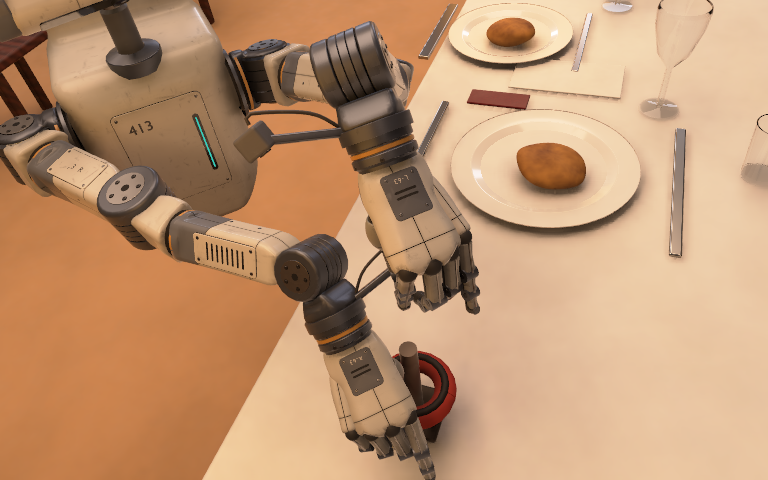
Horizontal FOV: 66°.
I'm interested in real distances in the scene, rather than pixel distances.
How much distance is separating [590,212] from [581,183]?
80 mm

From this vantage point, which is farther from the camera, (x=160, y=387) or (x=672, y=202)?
(x=160, y=387)

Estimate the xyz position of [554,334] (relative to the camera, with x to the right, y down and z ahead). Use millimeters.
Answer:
(233, 129, 813)

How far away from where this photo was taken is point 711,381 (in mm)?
743

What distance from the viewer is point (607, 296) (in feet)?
2.780

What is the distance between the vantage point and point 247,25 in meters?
3.213

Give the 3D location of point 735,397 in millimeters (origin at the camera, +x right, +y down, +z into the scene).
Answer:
(428, 192, 725)

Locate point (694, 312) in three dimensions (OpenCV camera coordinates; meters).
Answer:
(0.425, 0.099, 0.814)

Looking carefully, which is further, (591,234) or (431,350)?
(591,234)

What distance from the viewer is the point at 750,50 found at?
123.7 cm

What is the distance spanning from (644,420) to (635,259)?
10.31 inches

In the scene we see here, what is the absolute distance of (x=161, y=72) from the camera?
2.828ft

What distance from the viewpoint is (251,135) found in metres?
0.473

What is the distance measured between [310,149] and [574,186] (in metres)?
1.554

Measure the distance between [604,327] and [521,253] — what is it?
170 mm

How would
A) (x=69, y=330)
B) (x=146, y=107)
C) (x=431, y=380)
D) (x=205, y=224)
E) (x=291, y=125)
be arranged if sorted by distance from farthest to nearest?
(x=291, y=125), (x=69, y=330), (x=146, y=107), (x=431, y=380), (x=205, y=224)

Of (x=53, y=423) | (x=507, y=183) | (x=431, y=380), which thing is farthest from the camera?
(x=53, y=423)

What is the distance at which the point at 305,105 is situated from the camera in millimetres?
2614

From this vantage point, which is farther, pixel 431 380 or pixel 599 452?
pixel 431 380

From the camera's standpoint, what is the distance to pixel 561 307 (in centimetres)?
84.3

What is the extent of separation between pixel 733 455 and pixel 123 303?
1759mm

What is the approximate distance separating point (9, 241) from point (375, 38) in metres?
2.208

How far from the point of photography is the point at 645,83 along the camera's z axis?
3.920 ft
